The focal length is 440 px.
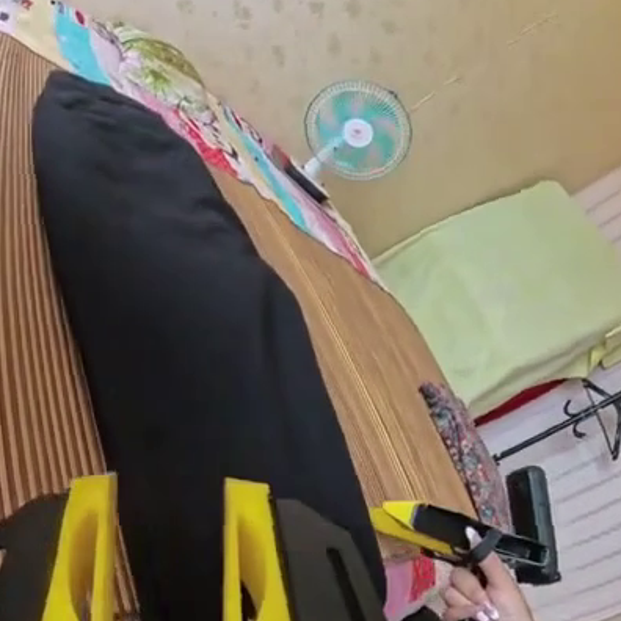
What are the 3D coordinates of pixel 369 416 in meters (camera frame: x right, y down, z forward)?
(0.098, 0.164, 0.721)

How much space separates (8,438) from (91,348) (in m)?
0.09

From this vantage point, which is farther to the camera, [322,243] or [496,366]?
[496,366]

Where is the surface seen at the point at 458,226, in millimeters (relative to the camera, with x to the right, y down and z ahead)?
(857, -519, 2653)

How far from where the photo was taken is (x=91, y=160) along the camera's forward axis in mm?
433

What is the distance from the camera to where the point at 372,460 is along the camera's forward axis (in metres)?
0.62

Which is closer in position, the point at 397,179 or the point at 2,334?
the point at 2,334

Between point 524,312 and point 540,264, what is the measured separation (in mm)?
307

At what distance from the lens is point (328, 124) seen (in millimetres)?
1684

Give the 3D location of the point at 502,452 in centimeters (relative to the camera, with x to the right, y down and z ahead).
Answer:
(112.7, 70.3, 241.5)

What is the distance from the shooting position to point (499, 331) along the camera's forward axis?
92.05 inches

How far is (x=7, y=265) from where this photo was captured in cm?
27.9

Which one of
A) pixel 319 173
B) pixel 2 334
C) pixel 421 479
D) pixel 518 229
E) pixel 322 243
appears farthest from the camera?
pixel 518 229

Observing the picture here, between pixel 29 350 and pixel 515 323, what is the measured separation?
2425 mm

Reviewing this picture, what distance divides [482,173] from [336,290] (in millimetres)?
1852

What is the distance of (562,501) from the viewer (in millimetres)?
2286

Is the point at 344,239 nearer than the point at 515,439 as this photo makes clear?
Yes

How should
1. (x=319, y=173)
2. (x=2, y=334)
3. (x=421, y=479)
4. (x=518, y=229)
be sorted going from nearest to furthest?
(x=2, y=334) < (x=421, y=479) < (x=319, y=173) < (x=518, y=229)

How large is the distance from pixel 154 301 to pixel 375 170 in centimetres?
155.1

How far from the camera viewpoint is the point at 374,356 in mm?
994

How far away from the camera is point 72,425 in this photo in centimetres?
23.2

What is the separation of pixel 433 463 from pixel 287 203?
81.4 centimetres

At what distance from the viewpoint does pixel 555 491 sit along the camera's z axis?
2.31 m
